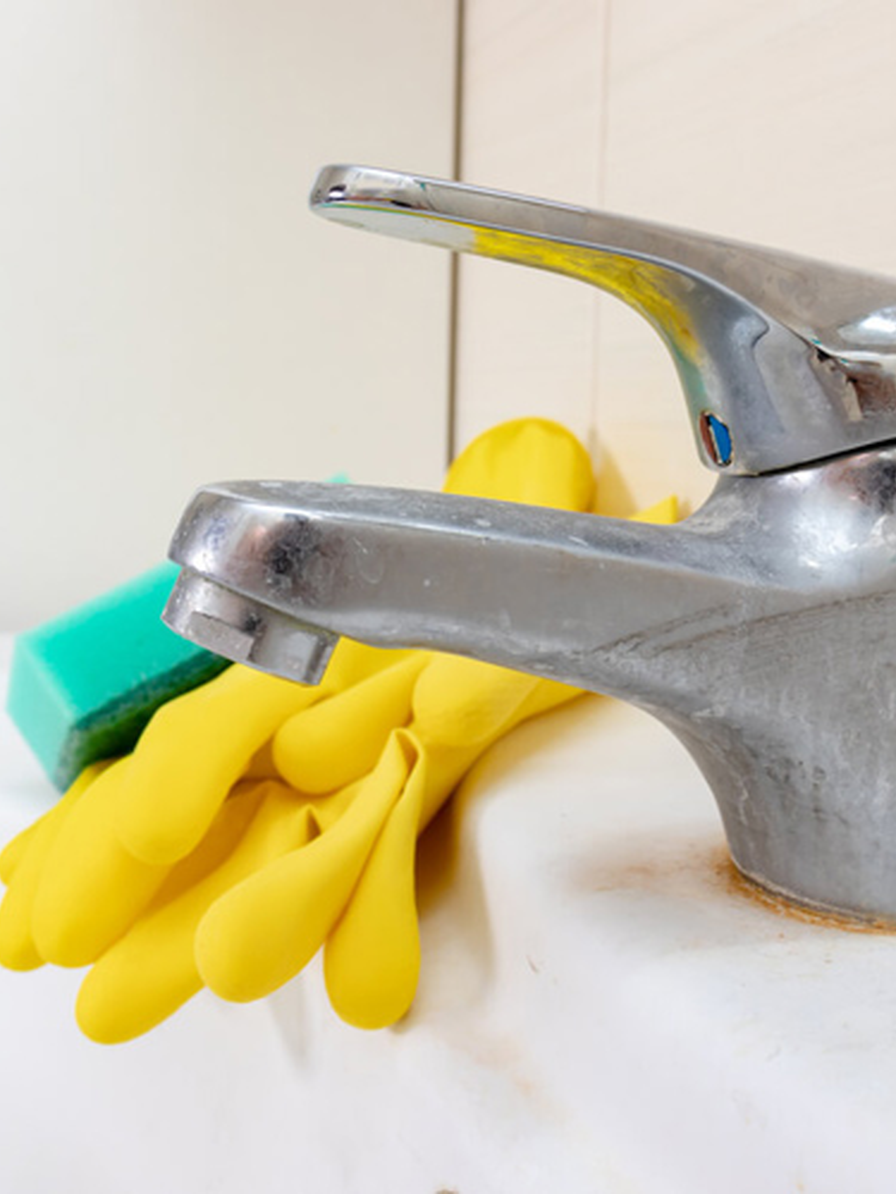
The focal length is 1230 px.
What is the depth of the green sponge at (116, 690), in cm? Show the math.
Opposite edges: (45, 774), (231, 664)
Actual size: about 7.0 cm
Apparent size = sqrt((231 - 45)^2 + (774 - 664)^2) = 216 px
Depth = focal length * actual size / apparent size = 1230 * 7.0 / 216 = 39.9 cm
